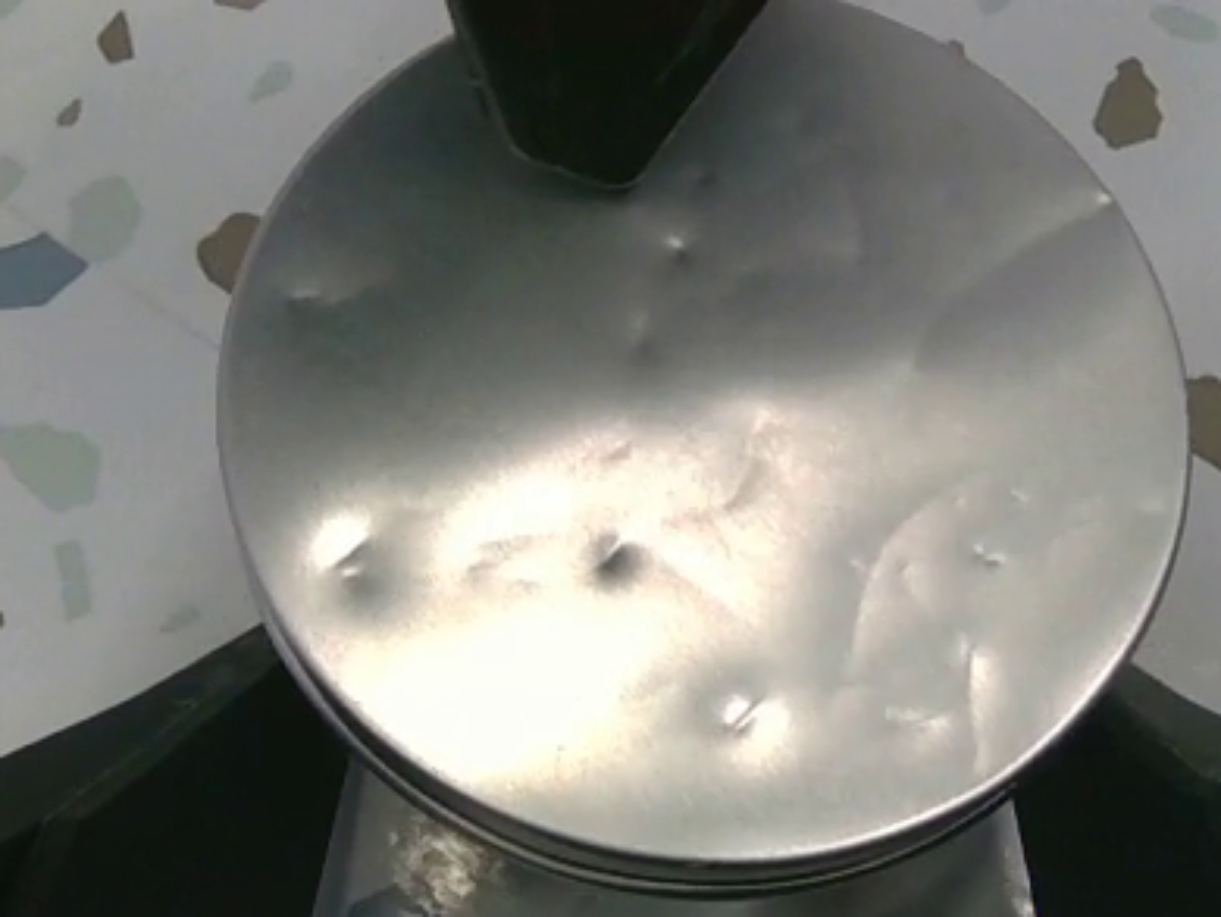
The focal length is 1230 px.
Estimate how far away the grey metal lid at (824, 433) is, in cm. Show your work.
True span ≈ 7.7 cm
Opposite edges: (235, 524), (1182, 379)
Span in pixels = √((1182 − 235)² + (524 − 379)²) = 958 px
Depth = focal length × true span ÷ span in pixels = 1230 × 7.7 ÷ 958 = 9.9 cm
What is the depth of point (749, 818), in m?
0.087
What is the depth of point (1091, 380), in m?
0.103
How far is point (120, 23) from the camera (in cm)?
18.9
